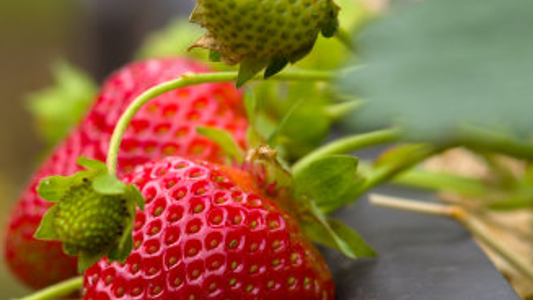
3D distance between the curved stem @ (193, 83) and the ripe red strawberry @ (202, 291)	2.8 centimeters
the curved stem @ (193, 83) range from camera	25.8 centimeters
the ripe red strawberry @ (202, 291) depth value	25.3 centimeters
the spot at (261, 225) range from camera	25.5 centimeters
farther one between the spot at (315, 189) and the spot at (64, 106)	the spot at (64, 106)
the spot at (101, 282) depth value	25.6 centimeters
